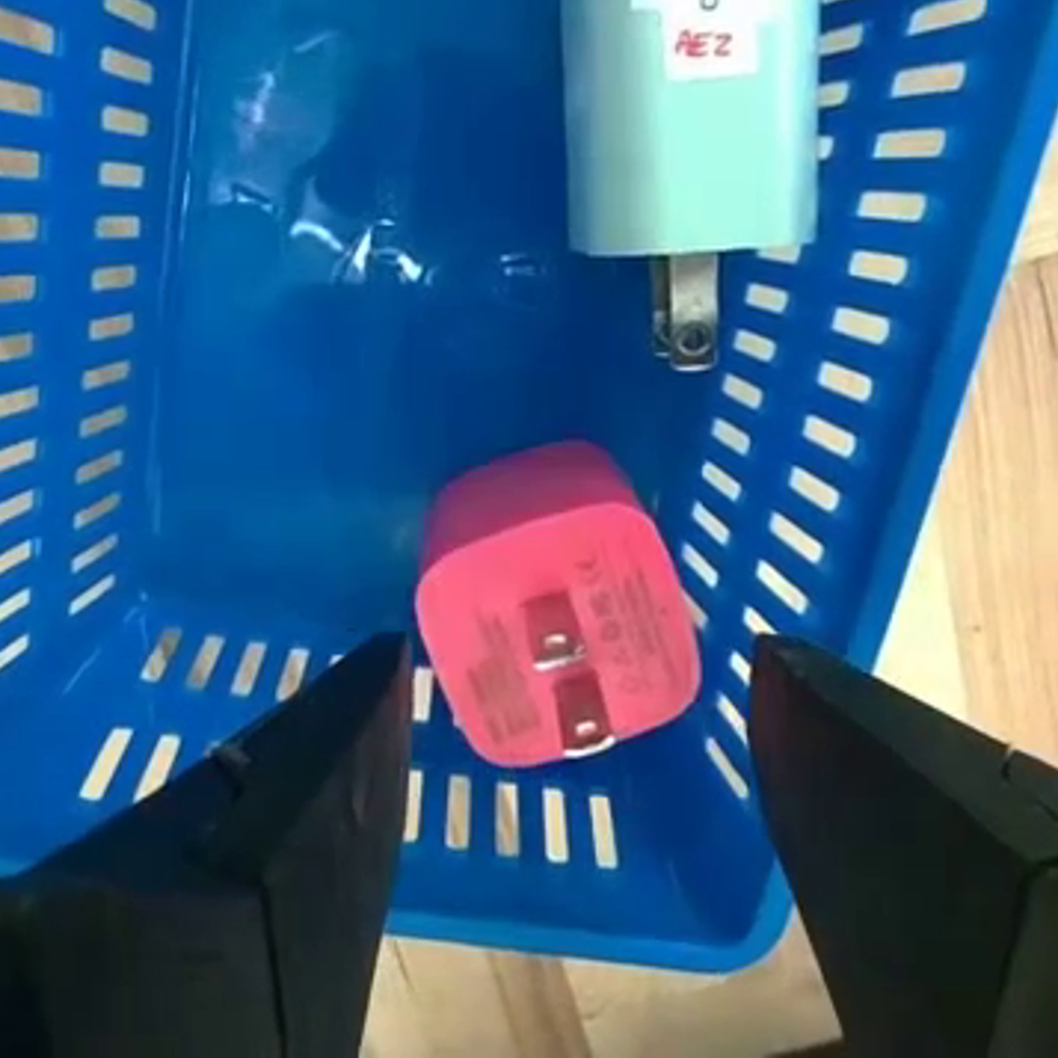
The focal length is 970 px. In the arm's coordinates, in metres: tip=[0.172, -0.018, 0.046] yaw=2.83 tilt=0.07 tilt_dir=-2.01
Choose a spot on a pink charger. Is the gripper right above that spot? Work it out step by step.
Pink charger: at (558, 644)
Going straight down, the gripper lands at: (584, 622)
Offset right in the image ≈ -0.003 m
Offset up in the image ≈ -0.003 m
Image right, in the arm's axes = (cos(yaw), sin(yaw)) = (cos(2.83), sin(2.83)) = (-0.952, 0.307)
Image up, in the arm's axes = (-sin(yaw), cos(yaw)) = (-0.307, -0.952)
Move = offset right × image right + offset up × image up = -0.003 × (-0.952, 0.307) + (-0.003) × (-0.307, -0.952) = (0.004, 0.002) m
Target = tip + move = (0.172, -0.018) + (0.004, 0.002) = (0.176, -0.016) m
Length of the move = √(0.004² + 0.002²) = 0.004 m
Lined up (within 0.02 m)? 0.004 < 0.02, so yes
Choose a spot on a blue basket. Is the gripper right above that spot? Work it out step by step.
Blue basket: at (102, 437)
Going straight down, the gripper lands at: (584, 622)
Offset right in the image ≈ -0.069 m
Offset up in the image ≈ 0.021 m
Image right, in the arm's axes = (cos(yaw), sin(yaw)) = (cos(2.83), sin(2.83)) = (-0.952, 0.307)
Image up, in the arm's axes = (-sin(yaw), cos(yaw)) = (-0.307, -0.952)
Move = offset right × image right + offset up × image up = -0.069 × (-0.952, 0.307) + 0.021 × (-0.307, -0.952) = (0.059, -0.041) m
Target = tip + move = (0.172, -0.018) + (0.059, -0.041) = (0.231, -0.059) m
Length of the move = √(0.059² + (-0.041)²) = 0.072 m
Lined up (within 0.02 m)? 0.072 ≥ 0.02, so no
